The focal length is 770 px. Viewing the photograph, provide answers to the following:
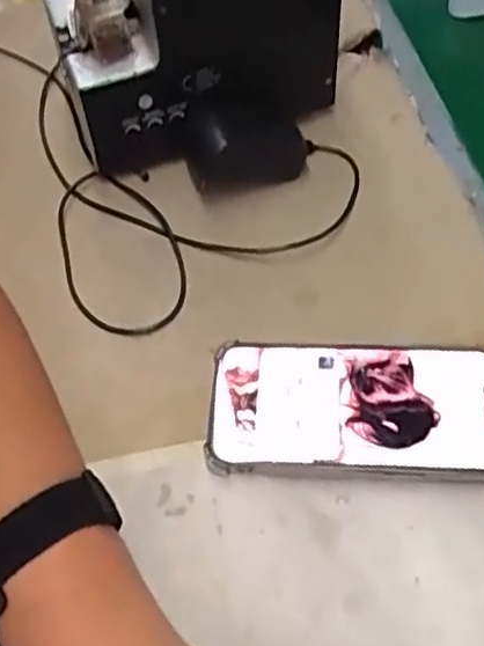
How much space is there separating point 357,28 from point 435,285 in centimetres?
27.0

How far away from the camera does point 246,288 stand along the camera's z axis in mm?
499

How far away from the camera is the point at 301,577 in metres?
0.39

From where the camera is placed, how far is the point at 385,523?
0.40 m

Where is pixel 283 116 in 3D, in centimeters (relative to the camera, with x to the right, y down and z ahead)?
(2.9, -14.8, 54.5)

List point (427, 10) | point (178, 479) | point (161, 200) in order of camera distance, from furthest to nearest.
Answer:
point (427, 10) → point (161, 200) → point (178, 479)

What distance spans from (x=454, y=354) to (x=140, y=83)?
0.26 meters

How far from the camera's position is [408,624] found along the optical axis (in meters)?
0.38

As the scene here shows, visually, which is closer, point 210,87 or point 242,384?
point 242,384

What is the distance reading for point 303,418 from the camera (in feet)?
1.41

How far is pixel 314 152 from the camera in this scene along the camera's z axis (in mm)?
561

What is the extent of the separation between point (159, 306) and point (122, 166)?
12.3 cm

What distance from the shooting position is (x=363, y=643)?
1.232 feet

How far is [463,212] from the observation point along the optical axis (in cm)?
51.4

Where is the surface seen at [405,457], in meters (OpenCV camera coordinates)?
(0.087, 0.071, 0.413)

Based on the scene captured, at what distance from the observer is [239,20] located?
49.8 cm

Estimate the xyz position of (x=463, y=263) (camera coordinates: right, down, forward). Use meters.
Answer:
(0.143, -0.039, 0.498)

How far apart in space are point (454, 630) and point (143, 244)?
29.9 centimetres

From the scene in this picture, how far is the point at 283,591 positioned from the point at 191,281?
0.20 m

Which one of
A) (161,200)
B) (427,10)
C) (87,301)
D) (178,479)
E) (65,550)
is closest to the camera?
(65,550)

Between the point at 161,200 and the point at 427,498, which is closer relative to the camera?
the point at 427,498

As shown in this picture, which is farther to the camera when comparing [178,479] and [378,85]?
[378,85]

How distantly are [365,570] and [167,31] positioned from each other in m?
0.33
